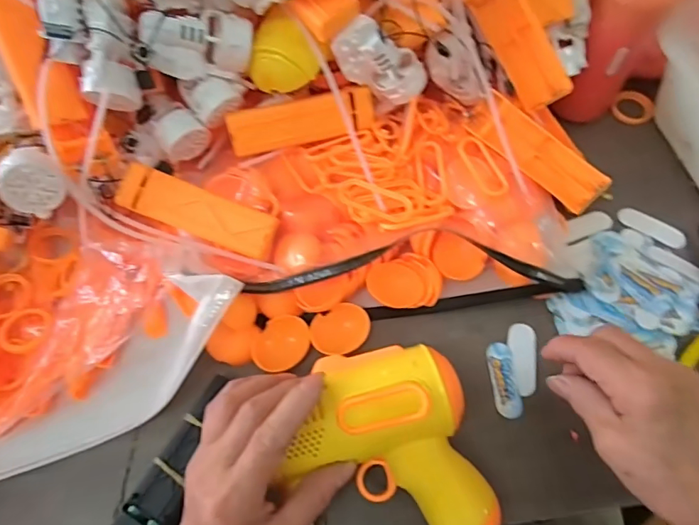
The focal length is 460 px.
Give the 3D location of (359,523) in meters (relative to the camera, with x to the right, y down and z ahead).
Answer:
(0.006, 0.171, 0.305)

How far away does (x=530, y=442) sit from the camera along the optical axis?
31.9 cm

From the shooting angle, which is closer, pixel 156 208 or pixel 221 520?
pixel 221 520

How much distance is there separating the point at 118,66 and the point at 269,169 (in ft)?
0.392

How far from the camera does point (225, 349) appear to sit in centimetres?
33.7

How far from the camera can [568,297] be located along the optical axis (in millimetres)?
350

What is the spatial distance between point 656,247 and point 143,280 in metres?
0.376

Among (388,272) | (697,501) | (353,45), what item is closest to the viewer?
(697,501)

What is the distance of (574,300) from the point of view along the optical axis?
1.142 feet

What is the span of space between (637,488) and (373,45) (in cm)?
30.4

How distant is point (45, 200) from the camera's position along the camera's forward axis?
0.996ft

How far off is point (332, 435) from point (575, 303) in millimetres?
207

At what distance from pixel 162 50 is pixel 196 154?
0.078 metres

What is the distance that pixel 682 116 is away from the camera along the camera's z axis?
371 mm

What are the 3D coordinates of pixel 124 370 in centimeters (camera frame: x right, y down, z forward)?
(-16.8, 8.1, 34.6)

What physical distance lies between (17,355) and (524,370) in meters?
0.365

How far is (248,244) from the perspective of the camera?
32.4cm

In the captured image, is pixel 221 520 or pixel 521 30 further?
pixel 521 30

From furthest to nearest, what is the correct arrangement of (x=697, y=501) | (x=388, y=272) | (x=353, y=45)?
(x=388, y=272) > (x=353, y=45) > (x=697, y=501)

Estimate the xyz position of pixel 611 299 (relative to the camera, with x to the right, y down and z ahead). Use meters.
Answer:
(0.191, 0.027, 0.340)

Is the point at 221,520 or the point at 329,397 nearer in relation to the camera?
the point at 221,520

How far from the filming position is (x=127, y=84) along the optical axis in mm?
303

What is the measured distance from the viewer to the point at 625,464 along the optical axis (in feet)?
0.782
